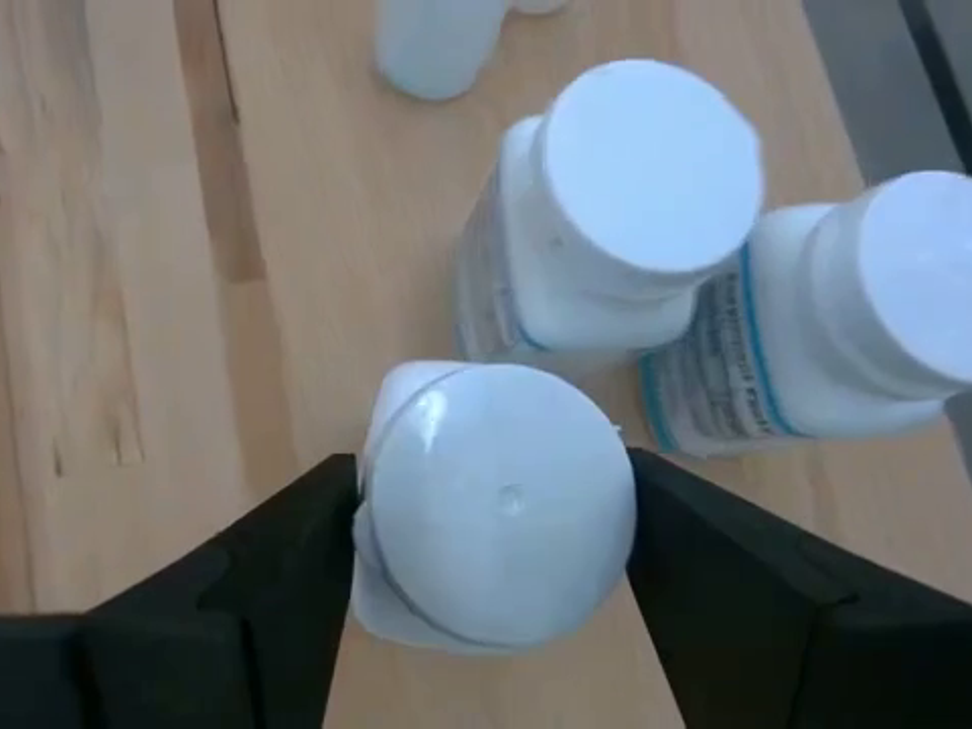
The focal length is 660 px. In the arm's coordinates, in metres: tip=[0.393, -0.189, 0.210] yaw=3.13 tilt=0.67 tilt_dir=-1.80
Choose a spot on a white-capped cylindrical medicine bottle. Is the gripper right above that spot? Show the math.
White-capped cylindrical medicine bottle: pixel (497, 497)
Spot straight below the gripper: (490, 483)
Offset right in the image ≈ -0.004 m
Offset up in the image ≈ -0.004 m
Image right, in the arm's axes = (cos(yaw), sin(yaw)) = (cos(3.13), sin(3.13)) = (-1.000, 0.012)
Image up, in the arm's axes = (-sin(yaw), cos(yaw)) = (-0.012, -1.000)
Move = offset right * image right + offset up * image up = -0.004 * (-1.000, 0.012) + (-0.004) * (-0.012, -1.000) = (0.004, 0.004) m
Target = tip + move = (0.393, -0.189) + (0.004, 0.004) = (0.397, -0.185) m
Length of the move = sqrt(0.004^2 + 0.004^2) = 0.006 m
Lined up (within 0.02 m)? 0.006 < 0.02, so yes
